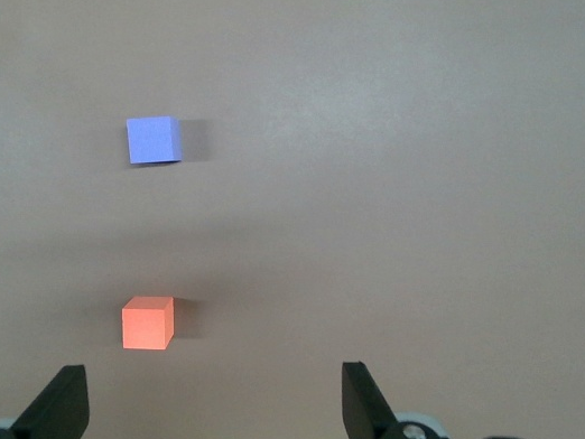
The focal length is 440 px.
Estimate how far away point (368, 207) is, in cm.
63.7
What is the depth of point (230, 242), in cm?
65.7
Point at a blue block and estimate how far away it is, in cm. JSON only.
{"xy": [155, 136], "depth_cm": 58.1}
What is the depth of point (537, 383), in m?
0.658
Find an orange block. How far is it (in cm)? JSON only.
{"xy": [147, 317], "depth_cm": 61.8}
